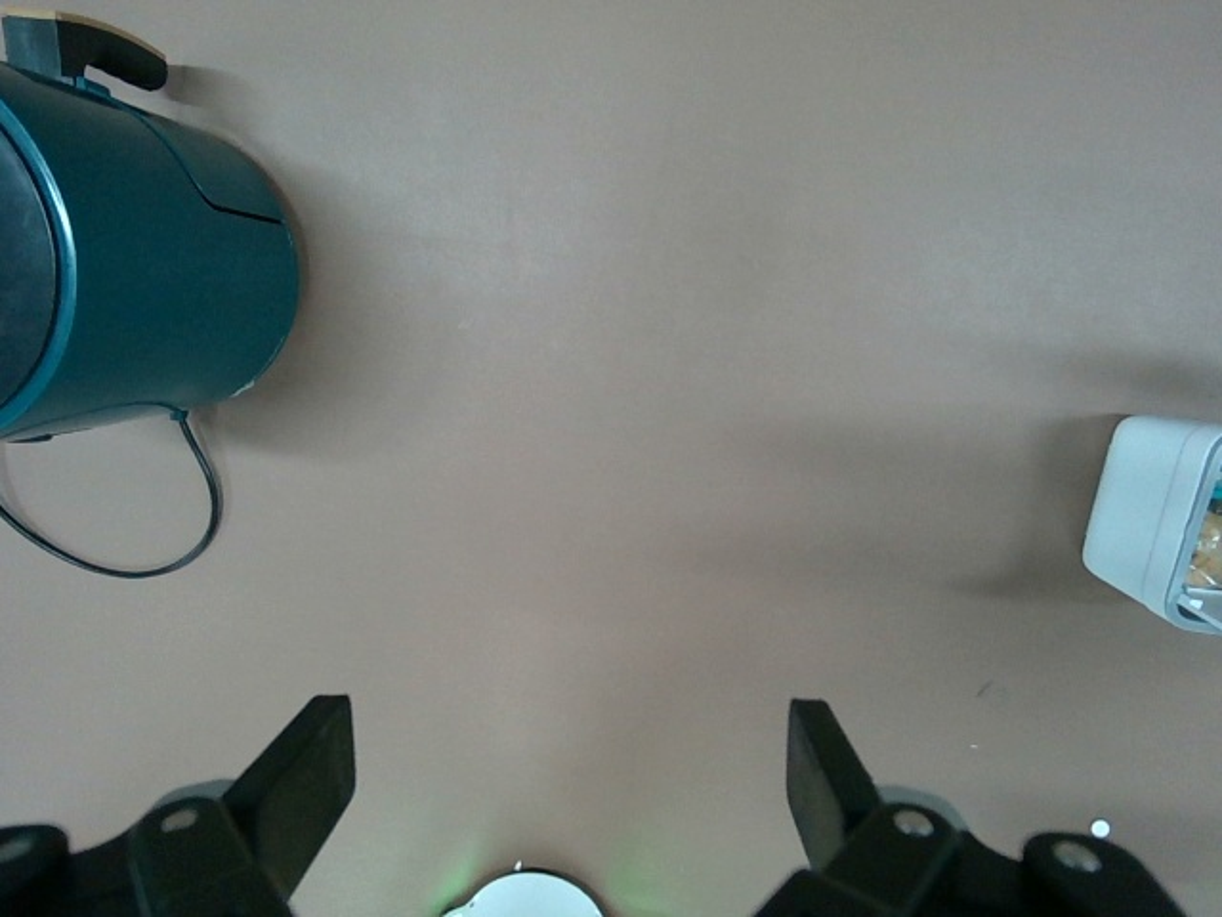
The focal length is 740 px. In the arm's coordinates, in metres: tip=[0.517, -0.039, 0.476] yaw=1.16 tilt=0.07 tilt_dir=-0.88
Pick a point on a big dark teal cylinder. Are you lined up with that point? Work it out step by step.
Big dark teal cylinder: at (172, 295)
Where the gripper would land: (624, 452)
Error right in the picture ≈ -0.275 m
Error up in the picture ≈ 0.127 m
Picture right, in the arm's axes = (cos(yaw), sin(yaw)) = (cos(1.16), sin(1.16)) = (0.399, 0.917)
Picture up, in the arm's axes = (-sin(yaw), cos(yaw)) = (-0.917, 0.399)
Move = error right × picture right + error up × picture up = -0.275 × (0.399, 0.917) + 0.127 × (-0.917, 0.399) = (-0.226, -0.202) m
Goal = tip + move = (0.517, -0.039) + (-0.226, -0.202) = (0.291, -0.241) m
Length of the move = √((-0.226)² + (-0.202)²) = 0.303 m
Lined up (within 0.02 m)? 0.303 ≥ 0.02, so no
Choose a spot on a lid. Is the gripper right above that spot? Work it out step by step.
Lid: at (35, 314)
Where the gripper would land: (624, 452)
Error right in the picture ≈ -0.294 m
Error up in the picture ≈ 0.112 m
Picture right, in the arm's axes = (cos(yaw), sin(yaw)) = (cos(1.16), sin(1.16)) = (0.399, 0.917)
Picture up, in the arm's axes = (-sin(yaw), cos(yaw)) = (-0.917, 0.399)
Move = error right × picture right + error up × picture up = -0.294 × (0.399, 0.917) + 0.112 × (-0.917, 0.399) = (-0.220, -0.225) m
Goal = tip + move = (0.517, -0.039) + (-0.220, -0.225) = (0.297, -0.264) m
Length of the move = √((-0.220)² + (-0.225)²) = 0.315 m
Lined up (within 0.02 m)? 0.315 ≥ 0.02, so no
